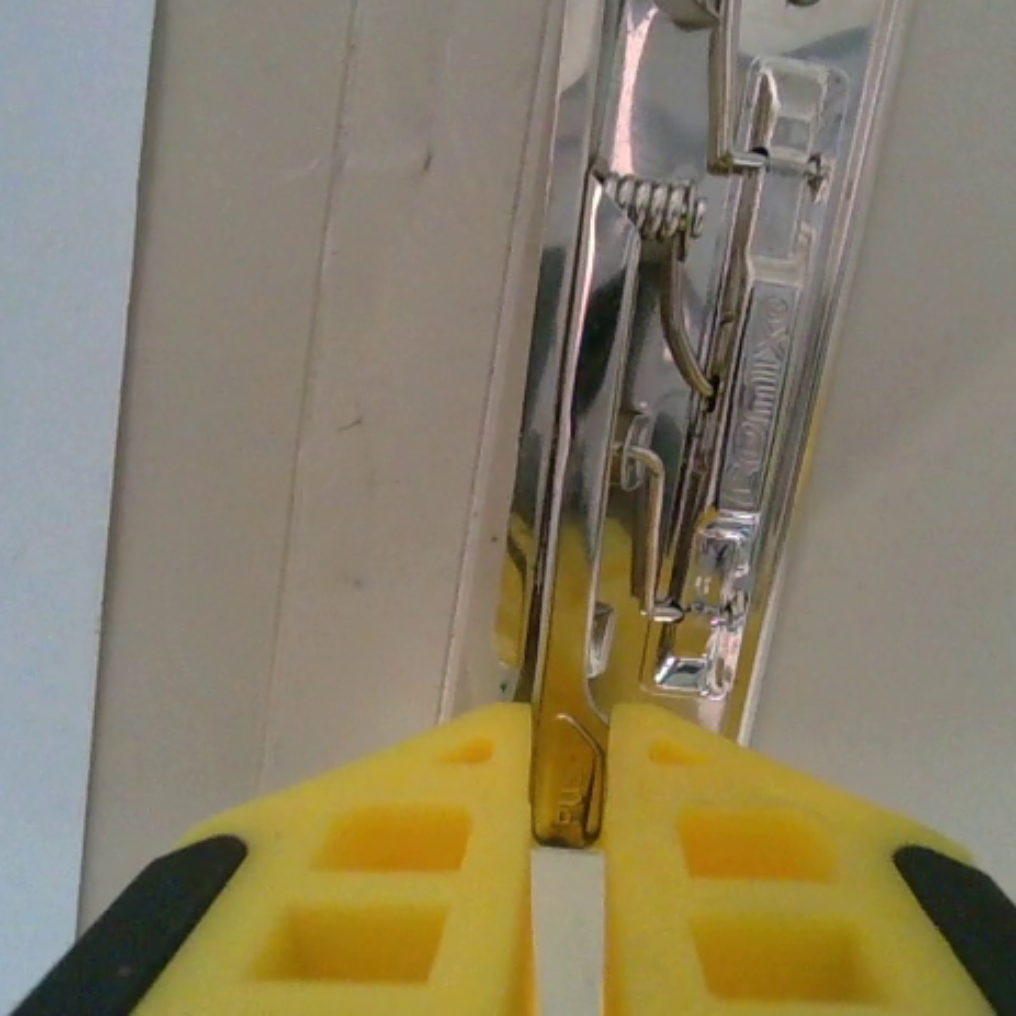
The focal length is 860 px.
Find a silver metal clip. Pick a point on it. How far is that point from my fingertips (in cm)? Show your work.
Where the fingertips would meet: at (571, 753), depth ≈ 9.5 cm
Silver metal clip: at (720, 93), depth ≈ 8.1 cm
Forward = object depth − fingertip depth = 8.1 − 9.5 = -1.4 cm
Right of the fingertips ≈ 1.4 cm
Down from the fingertips ≈ -6.7 cm
Total distance = √(forward² + right² + down²) = √((-1.4)² + 1.4² + (-6.7)²) = 7.0 cm
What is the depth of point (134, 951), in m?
0.05
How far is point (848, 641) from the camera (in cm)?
10.1
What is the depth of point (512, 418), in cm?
9.3
